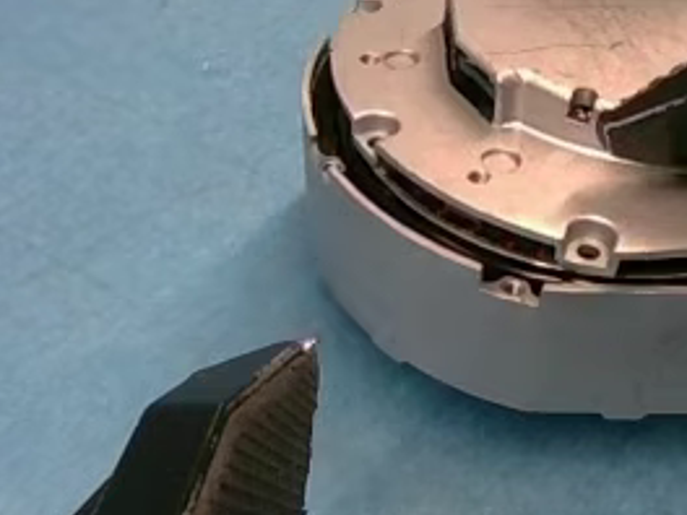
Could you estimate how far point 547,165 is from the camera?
0.133 m

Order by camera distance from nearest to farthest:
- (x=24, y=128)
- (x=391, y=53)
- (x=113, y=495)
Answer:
(x=113, y=495)
(x=391, y=53)
(x=24, y=128)

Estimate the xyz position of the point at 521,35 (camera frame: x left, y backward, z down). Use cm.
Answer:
(-2.5, -14.3, -3.1)

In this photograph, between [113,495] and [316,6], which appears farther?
[316,6]

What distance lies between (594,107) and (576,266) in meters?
0.023

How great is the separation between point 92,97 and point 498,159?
0.108 m

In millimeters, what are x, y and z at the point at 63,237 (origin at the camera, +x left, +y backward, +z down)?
(47, -184, -3)

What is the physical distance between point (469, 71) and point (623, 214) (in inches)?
1.26

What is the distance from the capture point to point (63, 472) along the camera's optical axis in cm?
15.1

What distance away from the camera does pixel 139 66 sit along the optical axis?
0.221 meters

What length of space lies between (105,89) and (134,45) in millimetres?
17

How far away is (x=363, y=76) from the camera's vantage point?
0.491 ft

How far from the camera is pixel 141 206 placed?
0.623ft

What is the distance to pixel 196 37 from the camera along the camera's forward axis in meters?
0.229

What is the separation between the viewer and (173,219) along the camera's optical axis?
18.8 centimetres

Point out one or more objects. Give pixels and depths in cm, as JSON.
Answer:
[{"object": "motor housing", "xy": [573, 310], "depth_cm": 12.6}]

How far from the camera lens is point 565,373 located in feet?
0.444

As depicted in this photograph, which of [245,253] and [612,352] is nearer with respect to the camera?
[612,352]
